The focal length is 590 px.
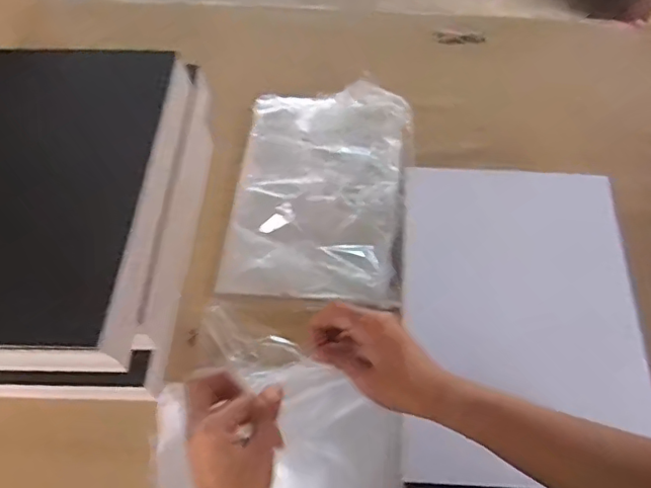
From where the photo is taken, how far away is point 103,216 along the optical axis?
84.9 centimetres

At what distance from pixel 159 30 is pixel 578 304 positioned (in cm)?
89.2

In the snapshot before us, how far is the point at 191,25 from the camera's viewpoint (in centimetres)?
115.1

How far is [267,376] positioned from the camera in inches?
26.75

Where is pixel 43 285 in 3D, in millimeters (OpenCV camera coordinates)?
(-373, 55, 794)

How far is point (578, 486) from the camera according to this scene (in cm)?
41.2

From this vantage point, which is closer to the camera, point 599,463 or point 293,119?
point 599,463

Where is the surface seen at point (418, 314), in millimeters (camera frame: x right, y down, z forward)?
(131, 99, 809)

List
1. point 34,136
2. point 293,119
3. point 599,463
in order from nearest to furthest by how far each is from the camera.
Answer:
1. point 599,463
2. point 34,136
3. point 293,119

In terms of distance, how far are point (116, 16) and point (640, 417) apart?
1.08 meters

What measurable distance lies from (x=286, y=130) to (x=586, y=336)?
510 mm

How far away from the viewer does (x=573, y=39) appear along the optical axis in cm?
93.8

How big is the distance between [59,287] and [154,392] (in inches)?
9.94

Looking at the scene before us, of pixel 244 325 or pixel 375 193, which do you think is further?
pixel 375 193

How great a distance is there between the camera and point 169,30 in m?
1.14

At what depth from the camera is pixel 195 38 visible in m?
1.15

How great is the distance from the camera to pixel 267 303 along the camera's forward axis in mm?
723

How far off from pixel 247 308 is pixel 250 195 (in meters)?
0.17

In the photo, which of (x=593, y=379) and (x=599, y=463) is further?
(x=593, y=379)

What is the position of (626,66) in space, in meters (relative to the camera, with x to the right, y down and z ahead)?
(0.478, -0.282, 0.915)

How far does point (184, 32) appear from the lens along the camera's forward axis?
3.760 feet

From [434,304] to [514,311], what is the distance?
0.11 metres

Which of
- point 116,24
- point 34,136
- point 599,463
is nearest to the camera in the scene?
point 599,463
